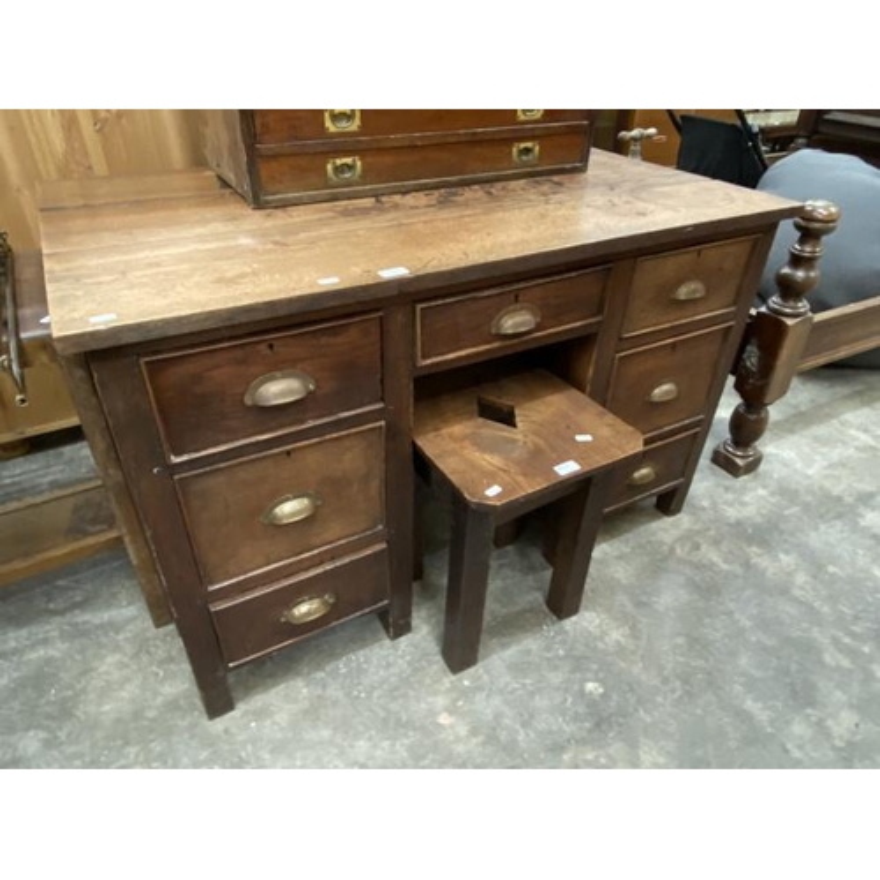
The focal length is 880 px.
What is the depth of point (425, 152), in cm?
169.6
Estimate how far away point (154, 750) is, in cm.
167.7
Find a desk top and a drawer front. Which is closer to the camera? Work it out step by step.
Desk top: pixel (342, 245), depth ≈ 147.9 cm
Drawer front: pixel (391, 120), depth ≈ 163.0 cm
Depths: 147.9 < 163.0
Answer: desk top
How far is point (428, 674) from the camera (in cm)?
183.7
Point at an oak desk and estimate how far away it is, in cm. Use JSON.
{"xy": [342, 363], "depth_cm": 143.2}
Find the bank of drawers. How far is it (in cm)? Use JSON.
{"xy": [278, 477], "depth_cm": 149.7}
